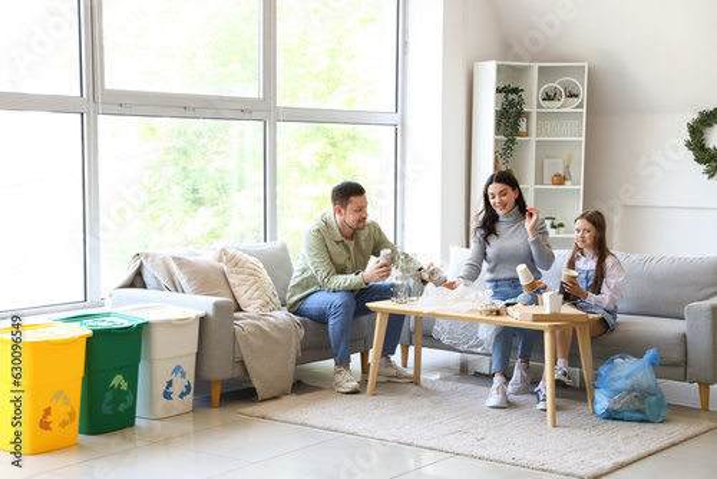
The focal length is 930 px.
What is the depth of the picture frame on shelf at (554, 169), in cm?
725.8
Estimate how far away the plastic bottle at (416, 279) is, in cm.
456.2
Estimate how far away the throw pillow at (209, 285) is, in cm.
463.7
